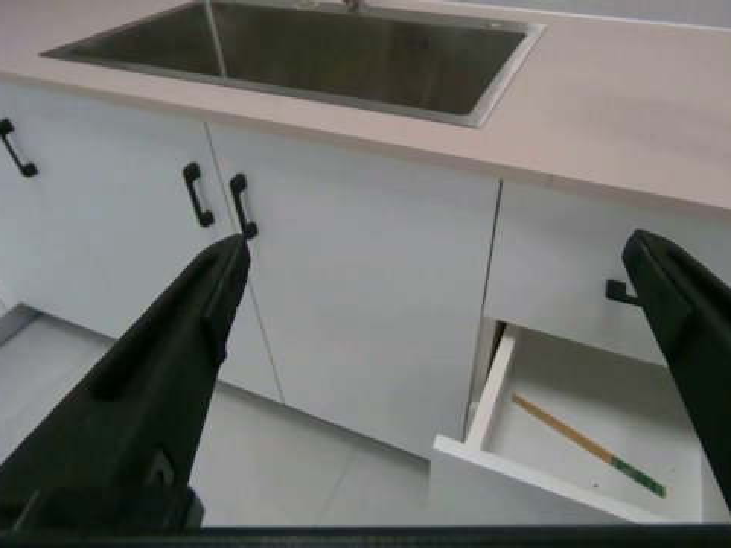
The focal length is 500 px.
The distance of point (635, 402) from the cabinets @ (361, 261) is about 475 millimeters.
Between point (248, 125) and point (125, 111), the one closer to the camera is point (248, 125).
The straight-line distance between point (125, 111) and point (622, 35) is 778 millimeters.
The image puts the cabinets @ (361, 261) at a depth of 680 millimeters.
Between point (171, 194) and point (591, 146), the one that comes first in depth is point (591, 146).
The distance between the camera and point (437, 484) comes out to 575 millimeters.
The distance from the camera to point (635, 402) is 726 millimeters.
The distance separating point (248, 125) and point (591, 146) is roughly 390 millimeters.
